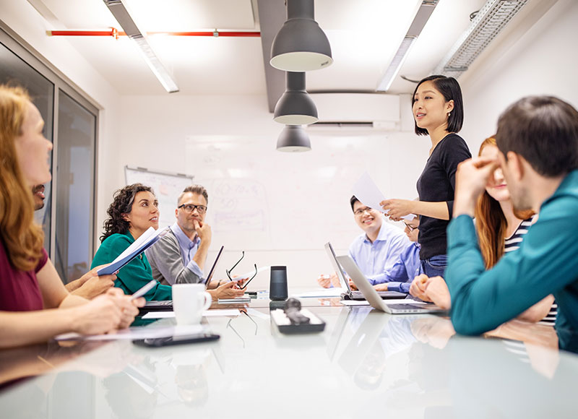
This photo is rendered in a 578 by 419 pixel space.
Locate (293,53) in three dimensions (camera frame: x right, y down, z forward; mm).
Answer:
(20, -670, 2021)

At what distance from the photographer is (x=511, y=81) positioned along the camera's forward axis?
13.1ft

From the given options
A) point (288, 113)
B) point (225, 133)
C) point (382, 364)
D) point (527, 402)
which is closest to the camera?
point (527, 402)

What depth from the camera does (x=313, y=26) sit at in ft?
6.80

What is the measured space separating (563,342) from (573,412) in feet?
1.33

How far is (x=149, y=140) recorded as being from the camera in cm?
539

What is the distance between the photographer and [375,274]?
11.2 ft

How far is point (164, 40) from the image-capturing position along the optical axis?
409cm

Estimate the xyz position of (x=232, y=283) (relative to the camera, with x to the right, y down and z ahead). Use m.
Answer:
(-0.27, 0.35, 2.21)

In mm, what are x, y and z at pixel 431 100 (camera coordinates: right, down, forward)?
(651, -500, 2154)

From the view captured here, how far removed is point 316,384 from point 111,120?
5.01 metres

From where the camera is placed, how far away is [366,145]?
5.44 meters

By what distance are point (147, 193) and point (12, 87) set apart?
1.68m

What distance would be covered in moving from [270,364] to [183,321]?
0.44m

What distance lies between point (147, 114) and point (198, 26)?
186cm

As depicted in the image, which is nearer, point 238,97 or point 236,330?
point 236,330

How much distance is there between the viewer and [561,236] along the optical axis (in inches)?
31.2

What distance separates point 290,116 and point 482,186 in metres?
2.11

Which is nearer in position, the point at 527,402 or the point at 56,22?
the point at 527,402

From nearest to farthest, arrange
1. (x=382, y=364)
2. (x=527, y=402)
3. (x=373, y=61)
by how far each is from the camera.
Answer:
(x=527, y=402)
(x=382, y=364)
(x=373, y=61)

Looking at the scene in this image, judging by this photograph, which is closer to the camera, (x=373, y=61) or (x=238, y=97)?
(x=373, y=61)

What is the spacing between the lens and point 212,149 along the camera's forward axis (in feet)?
17.6

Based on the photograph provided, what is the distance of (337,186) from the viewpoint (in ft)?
17.6
